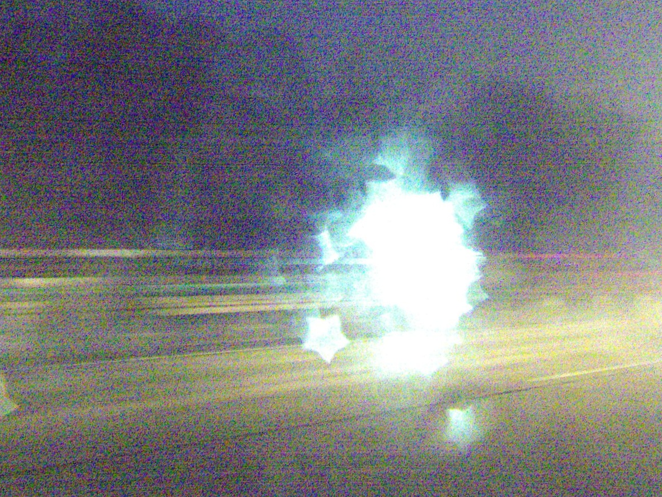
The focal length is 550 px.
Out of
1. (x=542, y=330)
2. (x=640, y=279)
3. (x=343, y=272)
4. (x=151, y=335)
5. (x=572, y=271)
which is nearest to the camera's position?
(x=151, y=335)

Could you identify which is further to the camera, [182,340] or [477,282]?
[477,282]

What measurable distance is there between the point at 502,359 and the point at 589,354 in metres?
1.38

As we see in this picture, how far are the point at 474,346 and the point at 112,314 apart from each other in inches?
226

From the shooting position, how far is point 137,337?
30.0ft

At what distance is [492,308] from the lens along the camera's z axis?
13.0 meters

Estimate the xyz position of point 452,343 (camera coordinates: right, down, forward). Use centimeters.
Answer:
(192, 144, 861)

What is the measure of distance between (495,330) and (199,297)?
5323mm

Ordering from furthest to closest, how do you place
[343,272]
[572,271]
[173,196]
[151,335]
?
1. [173,196]
2. [572,271]
3. [343,272]
4. [151,335]

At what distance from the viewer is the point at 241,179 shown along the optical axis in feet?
109

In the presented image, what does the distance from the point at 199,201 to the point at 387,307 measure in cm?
2227

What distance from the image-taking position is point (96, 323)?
9.40m

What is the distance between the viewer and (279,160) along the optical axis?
38139 millimetres

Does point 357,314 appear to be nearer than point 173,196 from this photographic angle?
Yes

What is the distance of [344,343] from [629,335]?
16.9 feet

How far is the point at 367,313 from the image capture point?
37.4 ft

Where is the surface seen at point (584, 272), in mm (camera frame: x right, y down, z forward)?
(6949, 625, 14552)

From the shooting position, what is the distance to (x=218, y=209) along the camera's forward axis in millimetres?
33028

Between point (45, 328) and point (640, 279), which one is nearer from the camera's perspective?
point (45, 328)

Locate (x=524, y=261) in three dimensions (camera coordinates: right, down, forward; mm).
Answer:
(5864, 363, 16287)

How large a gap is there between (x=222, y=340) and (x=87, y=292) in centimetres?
315

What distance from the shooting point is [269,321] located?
10342mm

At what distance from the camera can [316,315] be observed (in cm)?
1108
